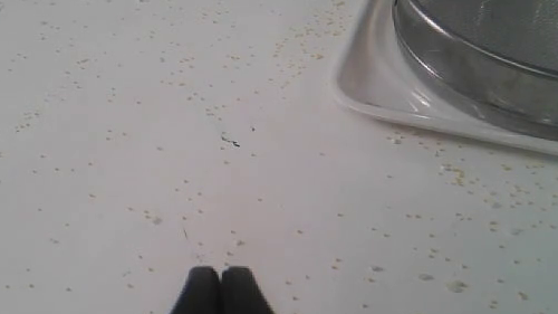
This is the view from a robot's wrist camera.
In normalised coordinates running from -1 at the left edge to +1 at the right edge, is the sieve at (x=459, y=41)'s horizontal coordinate positive or negative?
(A) negative
(B) positive
-> B
If I nudge the sieve at (x=459, y=41) horizontally to increase its separation from the gripper, does it move left or right?
(A) right
(B) left
-> A
To centre the white tray at (x=364, y=74) in a zoomed-in view, which direction should the view window pan, left or right?
(A) right
(B) left
-> A
